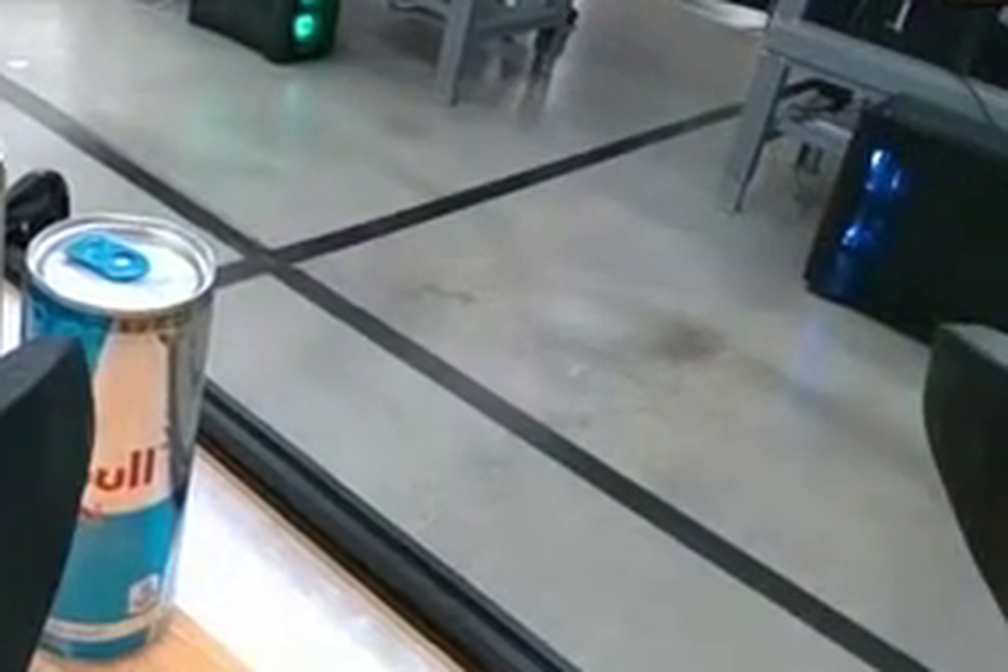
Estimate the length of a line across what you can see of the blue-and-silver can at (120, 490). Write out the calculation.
Actual size ~ 14.0 cm
Endpoints: (120, 218), (120, 652)
Size in pixels = 652 - 218 = 434 px
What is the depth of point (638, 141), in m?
3.550
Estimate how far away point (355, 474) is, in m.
1.818
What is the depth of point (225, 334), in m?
2.137
